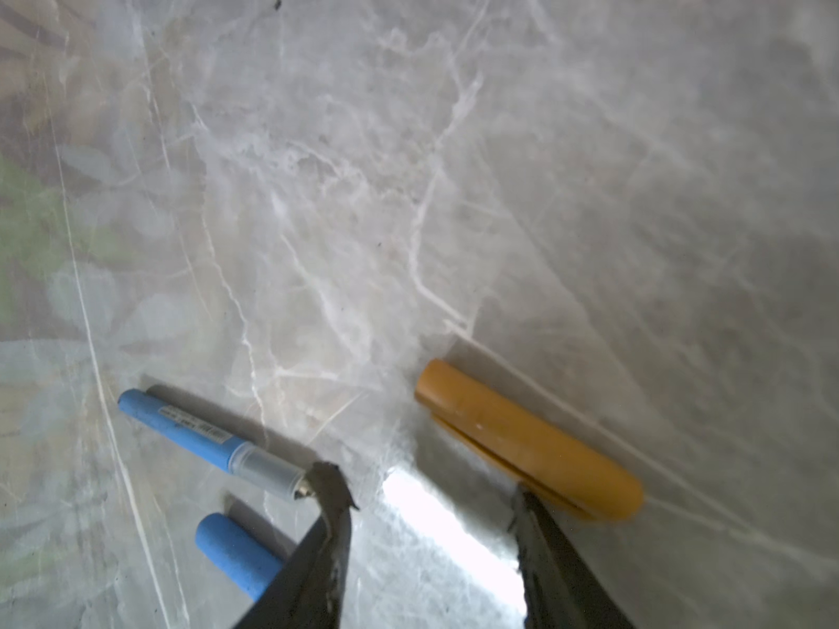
From the camera's view, a person staring at the brown pen cap at (x=524, y=441) hears 'look at the blue pen at (x=203, y=430)'. Which way do they turn, left or right?

Left.

If the brown pen cap at (x=524, y=441) were picked up and set down right beside the blue pen at (x=203, y=430), would it have moved mostly toward the camera or away from the camera?

Away from the camera.

If depth is the z coordinate along the optical axis, pointing away from the lens, is the depth of the brown pen cap at (x=524, y=441) lower than that of the blue pen at (x=203, y=430)?

Yes.

Which side of the blue pen at (x=203, y=430), left or right, should a spoon go if it must sit between the blue pen at (x=203, y=430) and the brown pen cap at (x=524, y=441) in the picture?

Right.

